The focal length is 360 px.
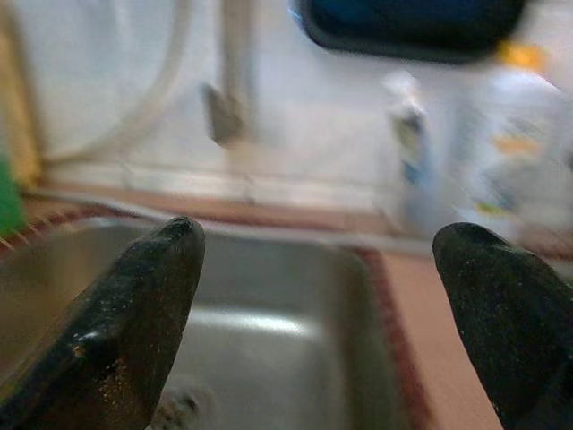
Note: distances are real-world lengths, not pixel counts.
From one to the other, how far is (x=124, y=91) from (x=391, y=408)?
0.486 meters

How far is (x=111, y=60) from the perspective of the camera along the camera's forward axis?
1.566 feet

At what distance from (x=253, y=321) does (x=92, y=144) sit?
1.136 feet

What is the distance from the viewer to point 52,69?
49.1 centimetres

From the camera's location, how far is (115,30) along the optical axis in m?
0.463

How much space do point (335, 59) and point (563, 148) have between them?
316 millimetres

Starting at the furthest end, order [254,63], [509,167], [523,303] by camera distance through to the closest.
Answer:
[254,63], [509,167], [523,303]

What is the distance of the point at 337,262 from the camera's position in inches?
17.20

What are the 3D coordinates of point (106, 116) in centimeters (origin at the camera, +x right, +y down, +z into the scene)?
(-25.2, -13.5, 50.7)

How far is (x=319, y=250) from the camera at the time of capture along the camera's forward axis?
1.465 feet

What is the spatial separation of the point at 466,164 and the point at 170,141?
1.290 ft

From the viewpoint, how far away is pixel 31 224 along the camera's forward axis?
425mm

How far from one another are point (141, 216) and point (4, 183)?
5.80 inches

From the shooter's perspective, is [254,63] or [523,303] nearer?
[523,303]

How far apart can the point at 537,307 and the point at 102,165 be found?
1.889 feet

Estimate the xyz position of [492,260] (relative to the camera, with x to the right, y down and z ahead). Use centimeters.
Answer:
(4.4, 1.0, 7.5)

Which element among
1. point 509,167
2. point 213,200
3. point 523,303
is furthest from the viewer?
point 213,200

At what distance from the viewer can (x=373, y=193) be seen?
0.514m

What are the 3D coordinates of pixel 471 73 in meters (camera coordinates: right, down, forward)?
(0.233, -0.172, 0.443)

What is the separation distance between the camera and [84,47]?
1.558 feet

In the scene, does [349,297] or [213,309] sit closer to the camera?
[349,297]

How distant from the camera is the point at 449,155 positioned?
480mm
